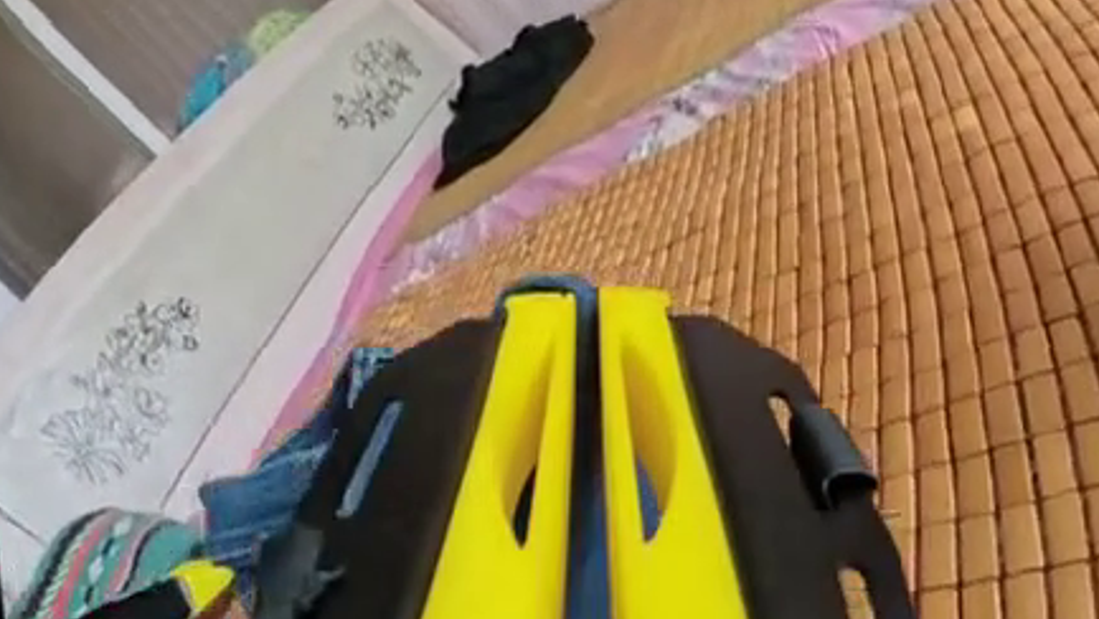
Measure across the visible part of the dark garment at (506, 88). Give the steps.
Actual span ~ 50.9 cm
Endpoints: (441, 149), (581, 20)
Span in the image = sqrt((581 - 441)**2 + (149 - 20)**2) = 190 px
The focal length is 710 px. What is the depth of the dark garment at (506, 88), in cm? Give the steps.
Distance = focal length * actual span / span in the image = 710 * 50.9 / 190 = 190.2 cm
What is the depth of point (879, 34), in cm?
83.3
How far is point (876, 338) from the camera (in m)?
0.53
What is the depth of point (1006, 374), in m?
0.42
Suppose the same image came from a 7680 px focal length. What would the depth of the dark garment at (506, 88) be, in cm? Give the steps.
Distance = focal length * actual span / span in the image = 7680 * 50.9 / 190 = 2057.4 cm
